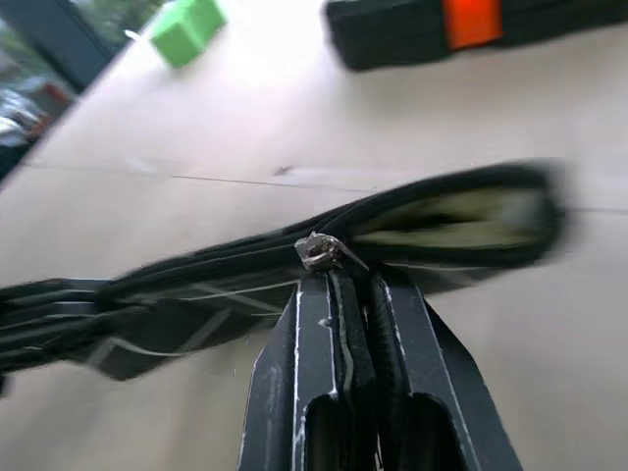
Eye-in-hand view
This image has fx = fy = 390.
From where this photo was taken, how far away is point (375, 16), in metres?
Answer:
About 0.260m
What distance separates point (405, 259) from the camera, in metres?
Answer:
About 0.084m
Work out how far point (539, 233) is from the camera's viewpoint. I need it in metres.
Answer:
About 0.076m
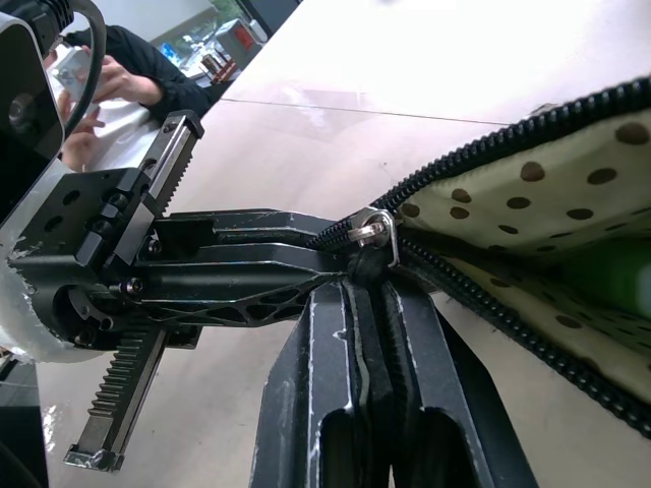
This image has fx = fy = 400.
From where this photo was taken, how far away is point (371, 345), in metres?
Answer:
About 0.068m
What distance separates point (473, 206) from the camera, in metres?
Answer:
About 0.071m
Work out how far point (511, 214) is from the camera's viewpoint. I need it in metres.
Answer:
About 0.070m
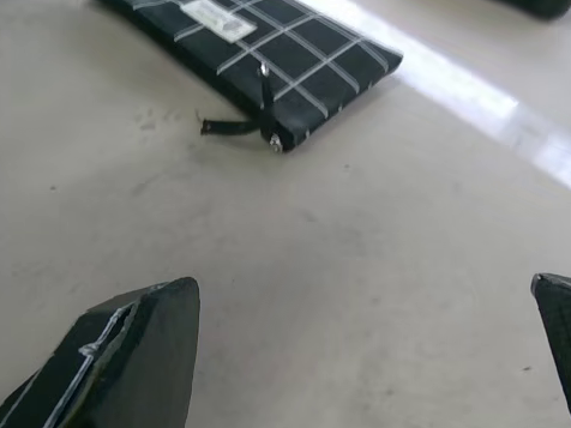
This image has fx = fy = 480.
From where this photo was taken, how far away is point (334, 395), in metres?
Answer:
About 0.166m
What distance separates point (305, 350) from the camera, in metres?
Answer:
About 0.176m
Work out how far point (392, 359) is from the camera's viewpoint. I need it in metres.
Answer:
About 0.176m
